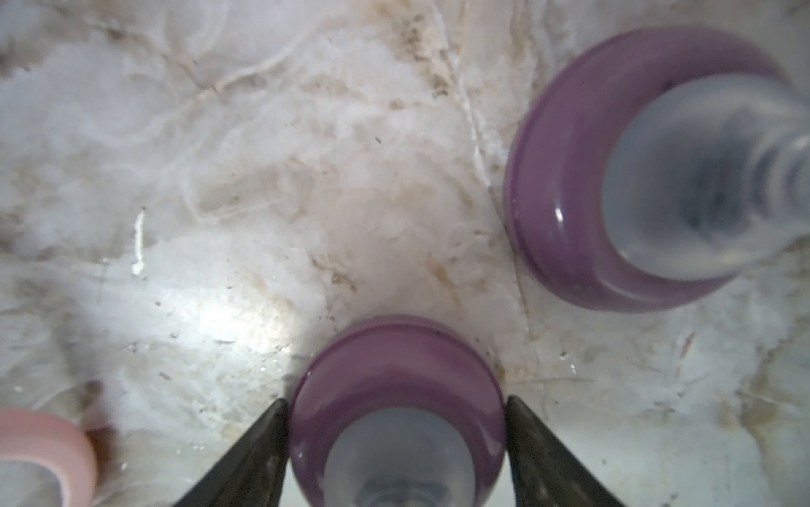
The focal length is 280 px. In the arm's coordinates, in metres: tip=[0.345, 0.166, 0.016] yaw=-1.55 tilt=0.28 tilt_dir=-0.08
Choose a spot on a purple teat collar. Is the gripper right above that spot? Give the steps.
Purple teat collar: at (395, 351)
Spot straight below the gripper: (401, 413)
Offset right in the picture: about -0.001 m
Offset up in the picture: about 0.028 m
Picture right, in the arm's axes = (cos(yaw), sin(yaw)) = (cos(-1.55), sin(-1.55)) = (0.021, -1.000)
Picture up, in the arm's axes = (-sin(yaw), cos(yaw)) = (1.000, 0.021)
Move = offset right * picture right + offset up * picture up = -0.001 * (0.021, -1.000) + 0.028 * (1.000, 0.021) = (0.028, 0.002) m
New position = tip + move = (0.345, 0.166) + (0.028, 0.002) = (0.373, 0.168) m
Distance to move = sqrt(0.028^2 + 0.002^2) = 0.028 m
Lined up (within 0.02 m)? 0.028 >= 0.02, so no
